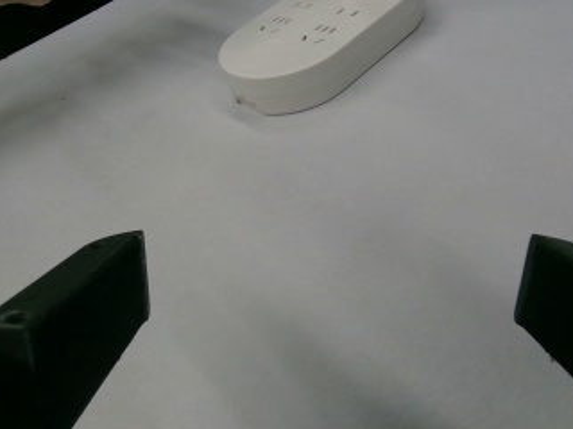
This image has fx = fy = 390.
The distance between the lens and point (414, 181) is 20.2 cm.
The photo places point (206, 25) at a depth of 39.7 cm.
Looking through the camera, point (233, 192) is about 23.4 cm away.
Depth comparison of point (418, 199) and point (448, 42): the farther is point (448, 42).
